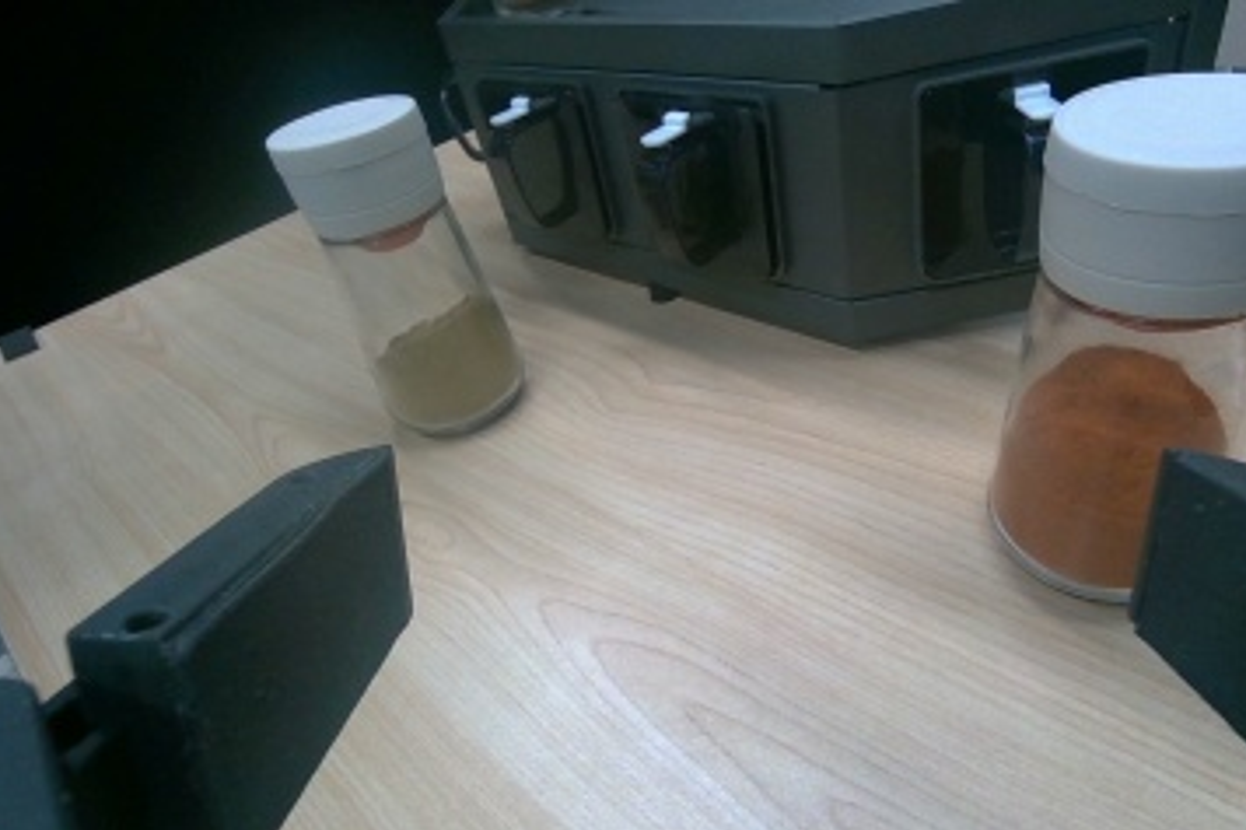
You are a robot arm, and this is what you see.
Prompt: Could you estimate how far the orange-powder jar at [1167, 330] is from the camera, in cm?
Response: 18.7 centimetres

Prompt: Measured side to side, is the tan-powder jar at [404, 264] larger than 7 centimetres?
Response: nope

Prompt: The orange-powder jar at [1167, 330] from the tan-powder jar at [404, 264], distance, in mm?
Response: 278 millimetres

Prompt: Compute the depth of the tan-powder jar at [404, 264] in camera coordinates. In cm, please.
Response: 32.1 centimetres

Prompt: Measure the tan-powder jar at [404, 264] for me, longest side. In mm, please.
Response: 154 millimetres

